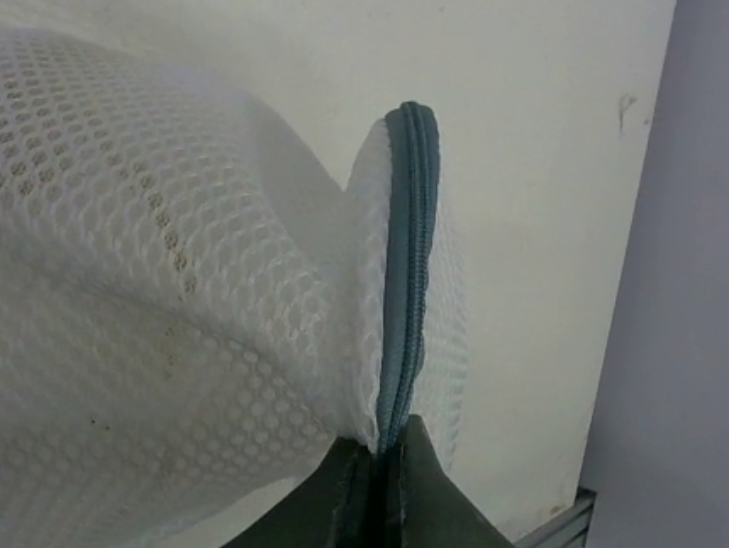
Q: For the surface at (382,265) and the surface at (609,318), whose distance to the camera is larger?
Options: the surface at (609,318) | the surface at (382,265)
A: the surface at (609,318)
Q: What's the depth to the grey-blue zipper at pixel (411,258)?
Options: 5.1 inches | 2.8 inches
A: 5.1 inches
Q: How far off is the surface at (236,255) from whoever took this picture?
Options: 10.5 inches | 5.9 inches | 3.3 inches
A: 5.9 inches
